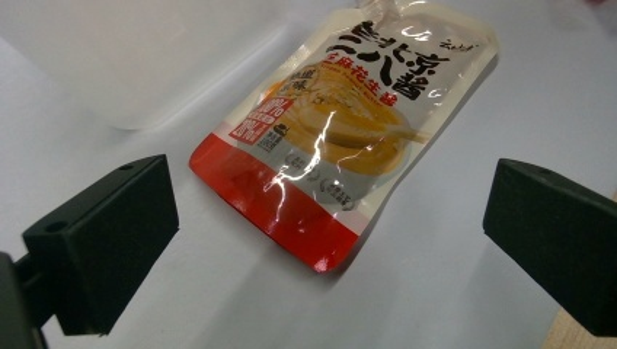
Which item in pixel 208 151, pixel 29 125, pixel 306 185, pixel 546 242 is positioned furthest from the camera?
pixel 29 125

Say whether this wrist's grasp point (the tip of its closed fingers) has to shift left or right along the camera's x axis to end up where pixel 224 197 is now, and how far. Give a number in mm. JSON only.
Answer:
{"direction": "left", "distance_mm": 46}

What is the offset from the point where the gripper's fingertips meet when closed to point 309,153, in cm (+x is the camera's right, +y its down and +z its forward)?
(-1.0, -1.1, 2.5)

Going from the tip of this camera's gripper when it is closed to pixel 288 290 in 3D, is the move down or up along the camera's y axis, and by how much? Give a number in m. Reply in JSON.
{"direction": "down", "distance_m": 0.045}

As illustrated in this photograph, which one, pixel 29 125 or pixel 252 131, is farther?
pixel 29 125

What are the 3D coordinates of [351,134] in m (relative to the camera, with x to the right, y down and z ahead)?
(0.019, -0.018, 0.140)

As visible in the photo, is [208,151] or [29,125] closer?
[208,151]

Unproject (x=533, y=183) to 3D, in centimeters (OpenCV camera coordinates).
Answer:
(5.2, 0.2, 7.3)

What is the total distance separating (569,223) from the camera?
0.065 m

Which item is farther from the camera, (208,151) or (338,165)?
(208,151)

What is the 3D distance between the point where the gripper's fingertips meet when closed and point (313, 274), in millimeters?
43

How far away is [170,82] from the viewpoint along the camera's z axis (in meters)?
0.165

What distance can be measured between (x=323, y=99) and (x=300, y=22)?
0.092m

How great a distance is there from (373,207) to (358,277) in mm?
29

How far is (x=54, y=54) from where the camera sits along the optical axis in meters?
0.125

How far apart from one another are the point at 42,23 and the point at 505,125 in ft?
0.652

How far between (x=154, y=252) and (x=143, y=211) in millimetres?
11

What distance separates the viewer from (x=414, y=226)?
0.441ft

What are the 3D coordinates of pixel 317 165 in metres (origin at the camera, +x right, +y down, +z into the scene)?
(0.004, -0.004, 0.134)

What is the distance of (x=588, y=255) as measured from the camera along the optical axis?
6.2 cm

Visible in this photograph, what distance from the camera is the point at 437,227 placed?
0.133 m

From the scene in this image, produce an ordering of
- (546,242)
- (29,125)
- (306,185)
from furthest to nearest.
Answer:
(29,125), (306,185), (546,242)

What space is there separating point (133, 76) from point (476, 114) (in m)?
0.169

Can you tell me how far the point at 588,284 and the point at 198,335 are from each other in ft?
0.402

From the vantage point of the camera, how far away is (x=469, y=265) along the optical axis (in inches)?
4.89

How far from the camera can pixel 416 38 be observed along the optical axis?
175 mm

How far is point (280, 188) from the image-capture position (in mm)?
132
